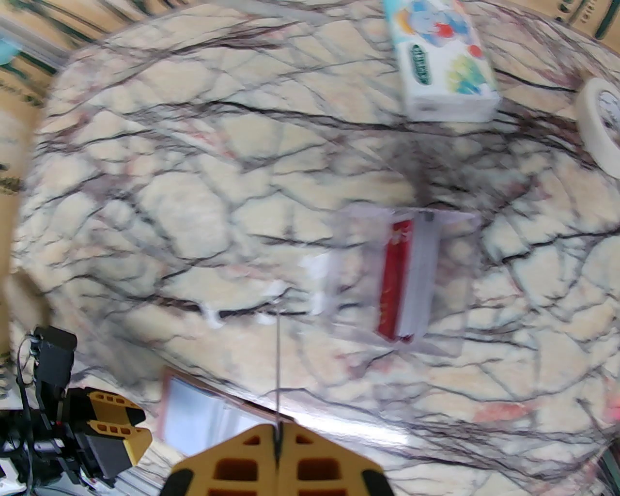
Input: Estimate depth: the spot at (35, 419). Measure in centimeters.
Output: Looks like 20.1cm.
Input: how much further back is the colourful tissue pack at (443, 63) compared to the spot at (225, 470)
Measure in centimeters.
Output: 14.6cm.
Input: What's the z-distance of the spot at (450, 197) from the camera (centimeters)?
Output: Approximately 26.1cm.
